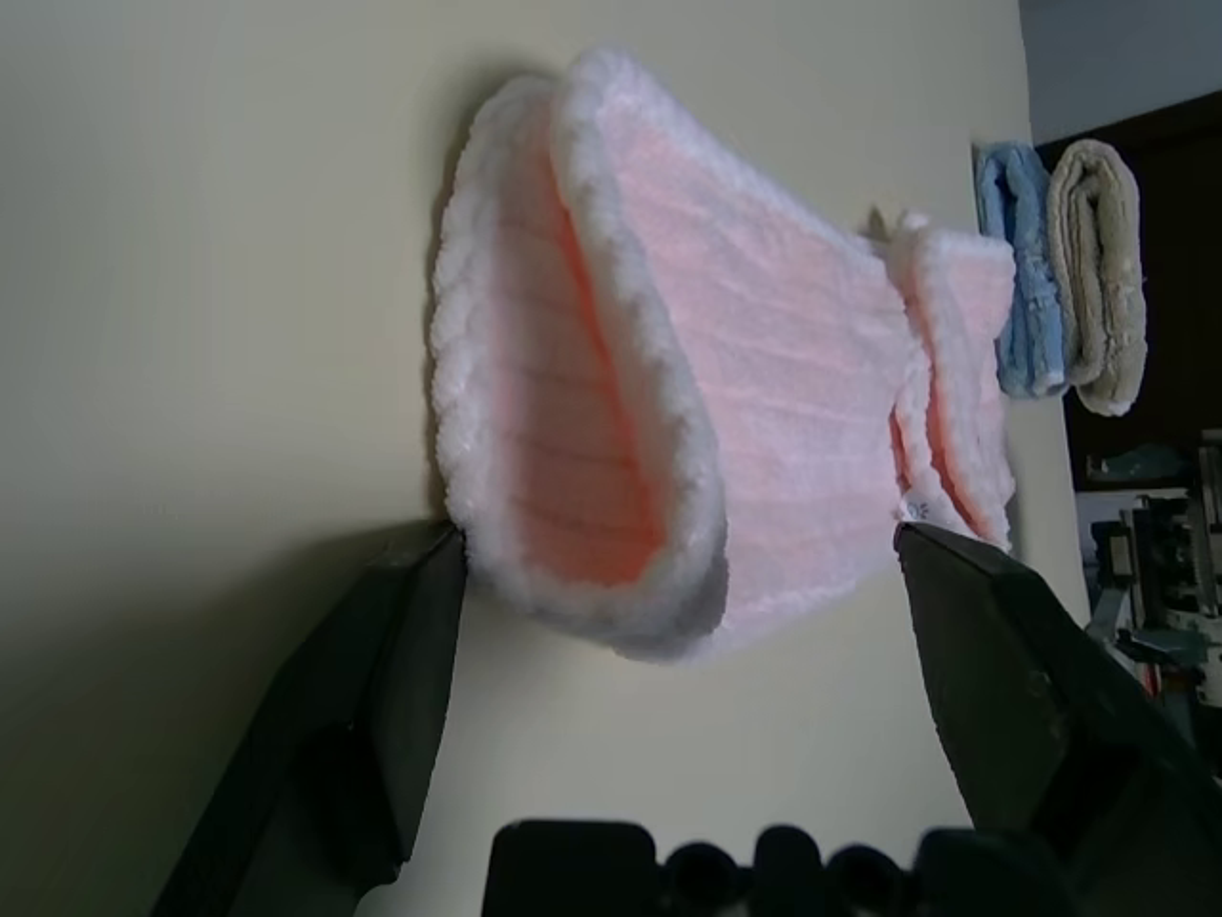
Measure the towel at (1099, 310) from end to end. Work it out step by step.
Real span ≈ 17.5 cm
Edge pixels: (1089, 140), (1105, 412)
Span in pixels = √((1105 - 1089)² + (412 - 140)²) = 272 px
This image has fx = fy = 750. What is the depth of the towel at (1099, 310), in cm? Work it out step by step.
Depth = focal length · real span / span in pixels = 750 · 17.5 / 272 = 48.3 cm
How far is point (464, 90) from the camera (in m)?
0.138
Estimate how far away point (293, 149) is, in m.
0.110
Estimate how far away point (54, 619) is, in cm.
8.4
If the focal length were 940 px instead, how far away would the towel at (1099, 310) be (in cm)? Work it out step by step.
Depth = focal length · real span / span in pixels = 940 · 17.5 / 272 = 60.5 cm
